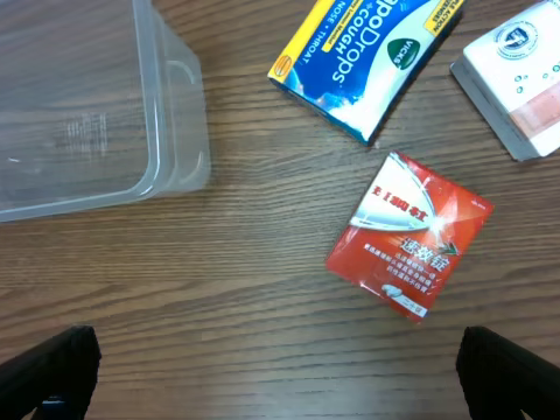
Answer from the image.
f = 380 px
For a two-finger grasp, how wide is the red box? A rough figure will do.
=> It measures about 69 millimetres.
